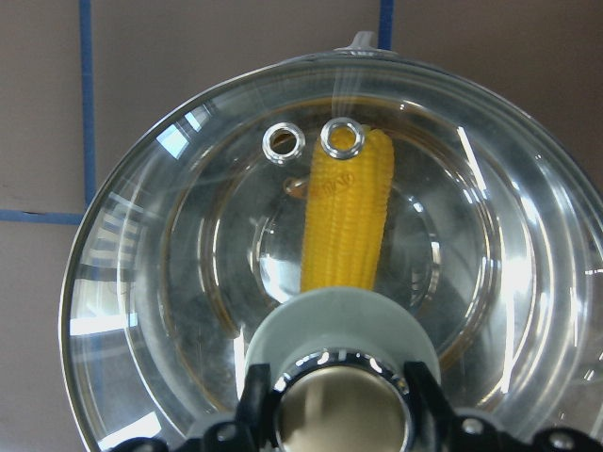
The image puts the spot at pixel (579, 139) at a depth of 328 mm.
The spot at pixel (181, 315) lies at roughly 258 mm from the camera.
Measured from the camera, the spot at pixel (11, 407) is 406 mm away.
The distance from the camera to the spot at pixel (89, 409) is 203 mm.
